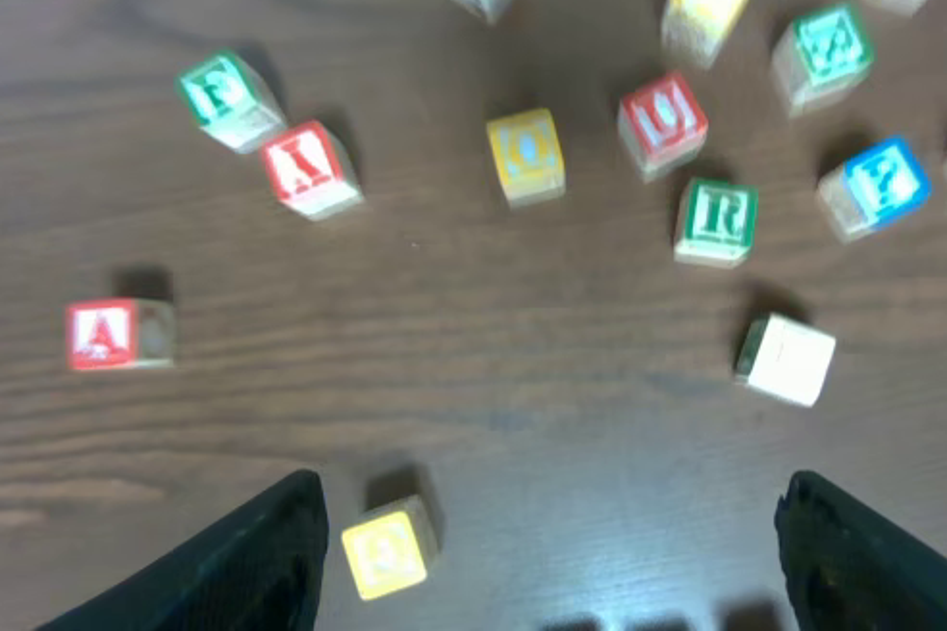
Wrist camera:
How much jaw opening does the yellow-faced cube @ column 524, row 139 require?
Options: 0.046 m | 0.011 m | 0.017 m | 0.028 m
0.028 m

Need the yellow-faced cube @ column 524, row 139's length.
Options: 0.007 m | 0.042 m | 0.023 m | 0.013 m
0.042 m

